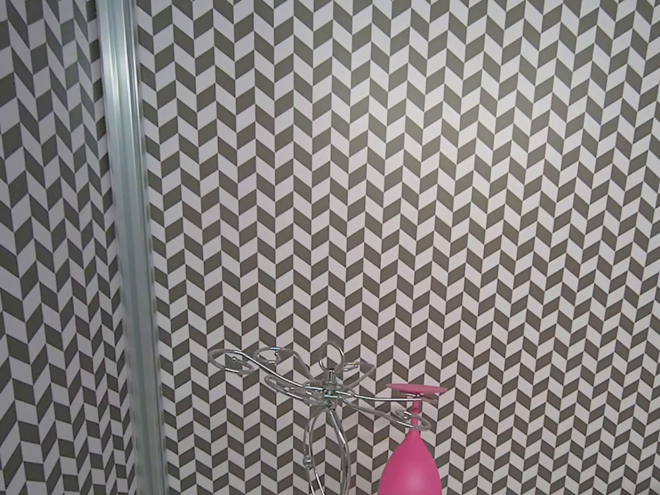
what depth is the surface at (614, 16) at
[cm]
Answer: 58.4cm
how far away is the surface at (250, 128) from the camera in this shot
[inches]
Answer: 24.9in
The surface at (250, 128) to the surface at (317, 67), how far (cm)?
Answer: 11.4cm
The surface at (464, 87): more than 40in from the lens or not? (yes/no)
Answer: no
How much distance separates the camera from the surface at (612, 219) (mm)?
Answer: 598mm
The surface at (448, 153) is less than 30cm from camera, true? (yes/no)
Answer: no
